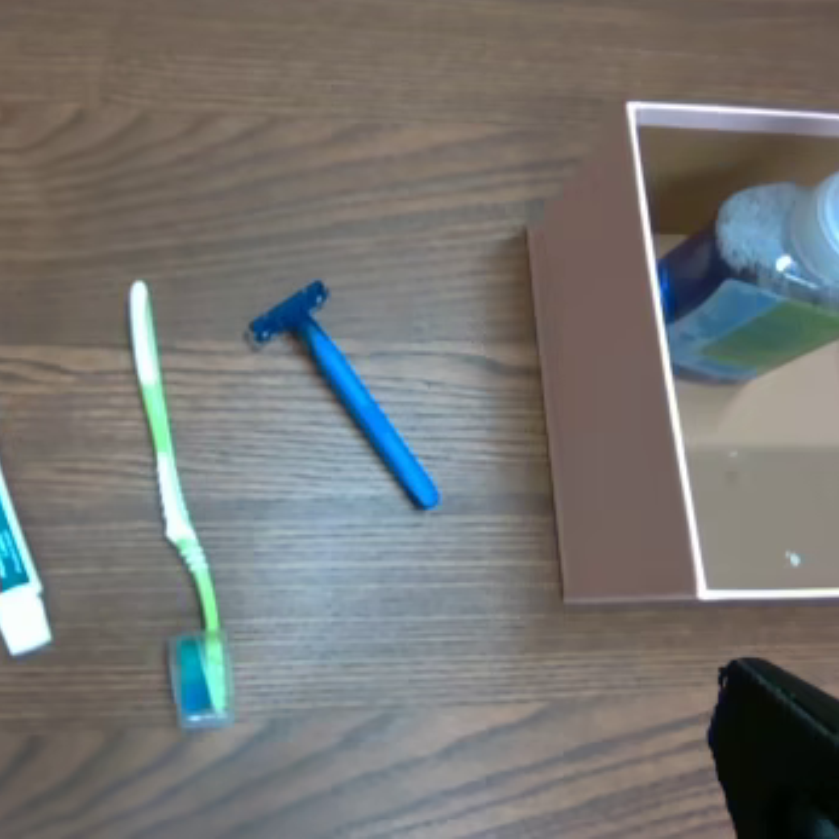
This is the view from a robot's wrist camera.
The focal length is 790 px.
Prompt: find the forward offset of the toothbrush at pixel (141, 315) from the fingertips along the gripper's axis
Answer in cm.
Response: approx. 25.8cm

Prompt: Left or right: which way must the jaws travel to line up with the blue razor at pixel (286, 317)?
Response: left

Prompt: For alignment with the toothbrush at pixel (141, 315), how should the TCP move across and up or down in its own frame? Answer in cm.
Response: left 8.5cm, then down 4.5cm

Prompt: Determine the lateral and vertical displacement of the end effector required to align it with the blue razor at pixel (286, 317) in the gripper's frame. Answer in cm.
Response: left 2.1cm, then down 4.8cm

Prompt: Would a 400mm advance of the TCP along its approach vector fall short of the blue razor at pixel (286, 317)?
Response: nope

